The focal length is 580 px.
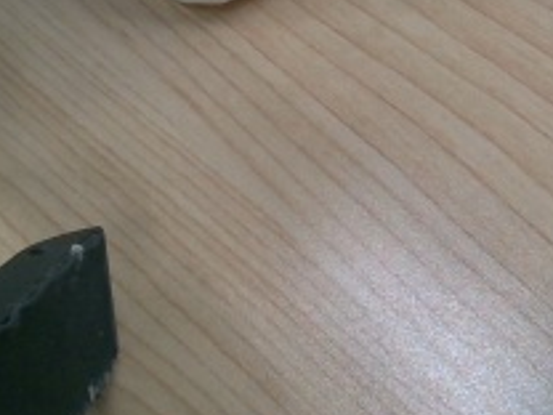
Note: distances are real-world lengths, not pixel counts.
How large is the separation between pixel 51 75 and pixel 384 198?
7.9cm

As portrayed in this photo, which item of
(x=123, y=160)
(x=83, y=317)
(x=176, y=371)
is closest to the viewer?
(x=83, y=317)

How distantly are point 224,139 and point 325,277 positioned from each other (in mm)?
37

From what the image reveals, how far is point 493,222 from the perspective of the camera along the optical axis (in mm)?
108

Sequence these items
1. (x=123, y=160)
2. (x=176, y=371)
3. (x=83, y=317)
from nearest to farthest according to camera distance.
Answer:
(x=83, y=317), (x=176, y=371), (x=123, y=160)

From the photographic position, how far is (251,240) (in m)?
0.11

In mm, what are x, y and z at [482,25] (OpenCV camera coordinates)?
(48, -42, 131)

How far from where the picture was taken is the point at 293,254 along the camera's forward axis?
0.11 meters

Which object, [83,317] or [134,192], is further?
[134,192]

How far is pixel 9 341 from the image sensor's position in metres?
0.06

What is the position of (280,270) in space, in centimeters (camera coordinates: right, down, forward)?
(0.1, 1.2, 10.7)

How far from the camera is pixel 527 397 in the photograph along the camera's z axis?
93 millimetres

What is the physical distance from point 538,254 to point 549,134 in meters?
0.03

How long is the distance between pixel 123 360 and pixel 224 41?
0.07 metres

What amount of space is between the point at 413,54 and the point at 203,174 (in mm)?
54

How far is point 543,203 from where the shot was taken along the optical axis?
4.27 inches

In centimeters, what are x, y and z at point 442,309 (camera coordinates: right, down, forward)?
(3.0, 1.8, 10.1)

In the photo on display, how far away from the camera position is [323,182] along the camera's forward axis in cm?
11.5

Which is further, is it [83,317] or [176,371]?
[176,371]

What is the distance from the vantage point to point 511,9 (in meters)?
0.13

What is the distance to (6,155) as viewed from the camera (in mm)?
125

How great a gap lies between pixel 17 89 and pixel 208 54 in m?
0.04

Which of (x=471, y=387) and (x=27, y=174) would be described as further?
(x=27, y=174)
